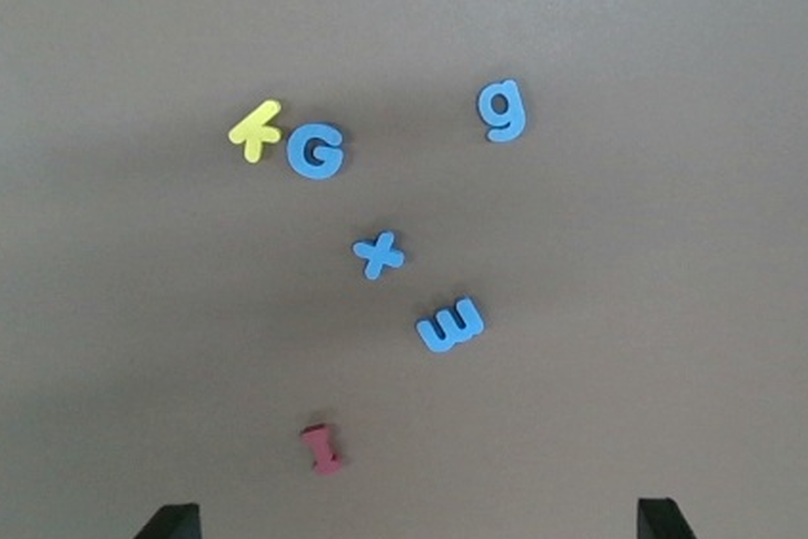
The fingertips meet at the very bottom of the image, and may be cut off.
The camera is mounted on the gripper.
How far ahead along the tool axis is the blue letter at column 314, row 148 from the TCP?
27.1 cm forward.
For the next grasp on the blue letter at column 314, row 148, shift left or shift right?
Hmm, left.
